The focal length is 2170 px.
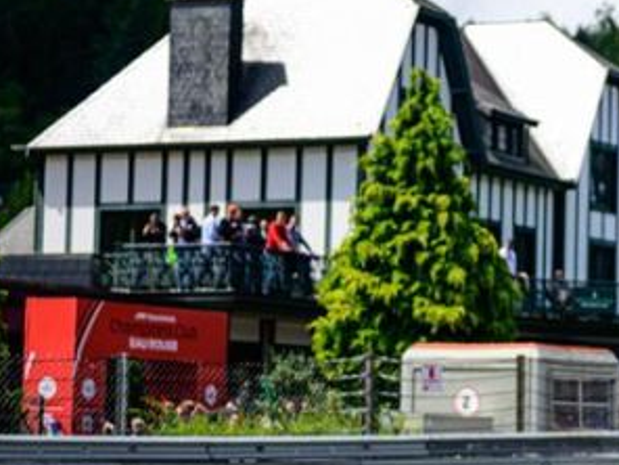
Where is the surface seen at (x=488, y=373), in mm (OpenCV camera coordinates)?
(2539, 2009, 30785)

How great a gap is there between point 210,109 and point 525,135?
11.0 meters

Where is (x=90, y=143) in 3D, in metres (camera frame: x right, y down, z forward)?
(-5.41, -2.21, 54.46)

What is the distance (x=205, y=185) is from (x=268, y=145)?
6.45 feet

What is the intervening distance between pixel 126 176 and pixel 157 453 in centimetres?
3137

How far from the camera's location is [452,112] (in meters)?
55.5

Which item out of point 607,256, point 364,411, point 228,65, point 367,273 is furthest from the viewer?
point 607,256

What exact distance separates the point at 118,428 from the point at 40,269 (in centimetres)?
2774

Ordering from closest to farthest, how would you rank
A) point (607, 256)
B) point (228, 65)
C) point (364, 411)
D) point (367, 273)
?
point (364, 411)
point (367, 273)
point (228, 65)
point (607, 256)

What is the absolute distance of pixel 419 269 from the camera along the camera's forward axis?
44054mm

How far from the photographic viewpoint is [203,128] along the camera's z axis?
174 ft

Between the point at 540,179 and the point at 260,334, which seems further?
the point at 540,179

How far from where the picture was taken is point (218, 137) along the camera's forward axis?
173 ft

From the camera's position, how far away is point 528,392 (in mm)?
30508

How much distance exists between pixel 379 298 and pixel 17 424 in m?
19.7

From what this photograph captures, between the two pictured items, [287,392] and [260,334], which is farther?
[260,334]

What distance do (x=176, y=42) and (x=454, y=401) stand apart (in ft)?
82.0

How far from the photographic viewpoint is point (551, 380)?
101 feet

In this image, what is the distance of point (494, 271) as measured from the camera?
45.3 metres

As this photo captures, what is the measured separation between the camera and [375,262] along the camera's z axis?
4462 centimetres

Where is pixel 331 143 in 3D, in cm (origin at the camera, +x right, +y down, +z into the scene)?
(52, -211, 5174)

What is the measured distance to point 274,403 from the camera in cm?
2741

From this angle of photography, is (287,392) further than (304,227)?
No
